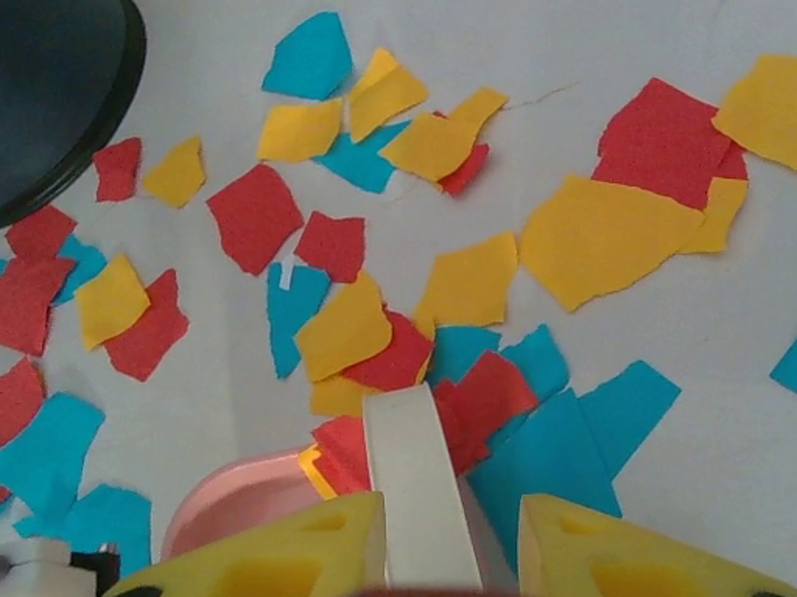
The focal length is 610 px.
the brush at <417, 490> is the destination; in depth from the camera, the paper scraps at <340, 327> goes closer
For the paper scraps at <340, 327> versus the brush at <417, 490> in the camera frame, the vertical direction is up.
